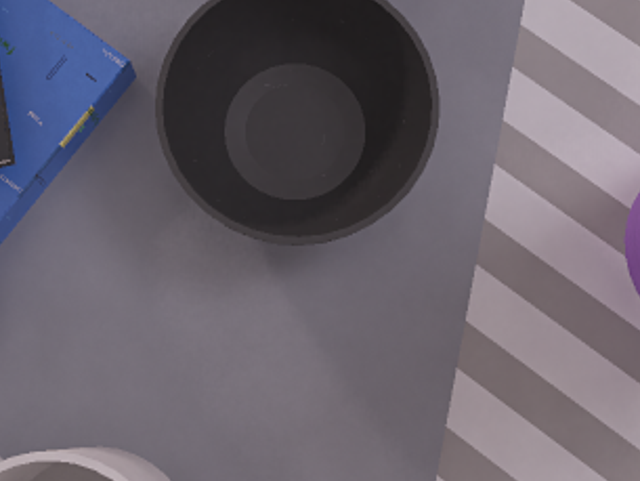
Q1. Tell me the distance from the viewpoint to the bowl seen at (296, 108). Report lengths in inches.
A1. Approximately 20.4 inches.

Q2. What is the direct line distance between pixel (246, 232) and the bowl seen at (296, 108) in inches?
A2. Approximately 3.1 inches.

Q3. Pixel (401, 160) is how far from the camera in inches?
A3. Approximately 19.4 inches.

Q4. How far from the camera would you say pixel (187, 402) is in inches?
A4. Approximately 19.7 inches.

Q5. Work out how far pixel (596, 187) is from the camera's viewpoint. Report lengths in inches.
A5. Approximately 20.6 inches.

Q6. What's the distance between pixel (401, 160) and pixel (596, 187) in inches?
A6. Approximately 3.5 inches.

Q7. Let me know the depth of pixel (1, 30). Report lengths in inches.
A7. Approximately 19.5 inches.

